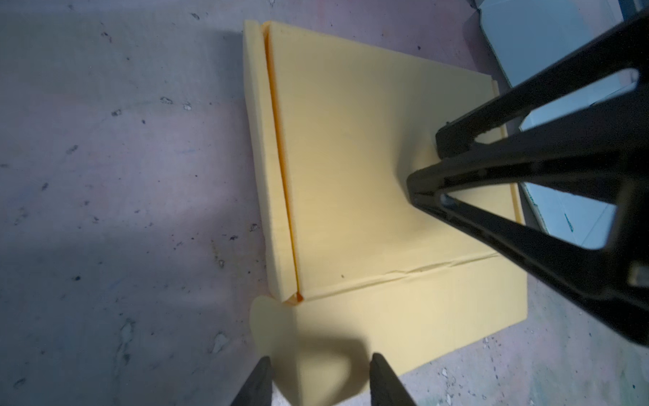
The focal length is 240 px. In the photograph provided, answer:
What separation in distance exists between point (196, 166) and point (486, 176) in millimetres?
123

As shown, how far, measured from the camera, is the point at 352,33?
180 millimetres

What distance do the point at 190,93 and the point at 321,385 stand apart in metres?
0.139

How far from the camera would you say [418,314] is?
0.106 m

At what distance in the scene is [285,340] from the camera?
0.283 ft

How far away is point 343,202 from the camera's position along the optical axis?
0.327 feet

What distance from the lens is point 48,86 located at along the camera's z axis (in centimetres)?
10.4

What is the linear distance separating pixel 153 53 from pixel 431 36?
0.670 feet

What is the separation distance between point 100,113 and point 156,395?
118 millimetres

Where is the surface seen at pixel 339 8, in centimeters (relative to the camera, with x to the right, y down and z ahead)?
(1.0, -12.4, 17.9)

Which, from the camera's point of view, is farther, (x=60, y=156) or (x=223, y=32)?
(x=223, y=32)

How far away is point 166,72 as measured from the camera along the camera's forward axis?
0.409ft

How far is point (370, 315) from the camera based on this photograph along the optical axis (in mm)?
95

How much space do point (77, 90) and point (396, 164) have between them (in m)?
0.145

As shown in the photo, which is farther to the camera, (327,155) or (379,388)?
(327,155)

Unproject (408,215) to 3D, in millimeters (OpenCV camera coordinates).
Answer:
(39, 6, 113)

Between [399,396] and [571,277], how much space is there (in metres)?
0.063

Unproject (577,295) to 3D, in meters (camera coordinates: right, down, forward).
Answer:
(0.079, 0.027, 0.074)

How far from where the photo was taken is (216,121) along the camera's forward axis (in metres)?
0.129

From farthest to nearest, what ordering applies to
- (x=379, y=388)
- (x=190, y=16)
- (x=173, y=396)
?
(x=190, y=16) > (x=173, y=396) > (x=379, y=388)

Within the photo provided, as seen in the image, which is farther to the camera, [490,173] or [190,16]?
[190,16]

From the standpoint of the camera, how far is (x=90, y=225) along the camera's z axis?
99mm

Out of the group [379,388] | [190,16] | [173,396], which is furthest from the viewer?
[190,16]
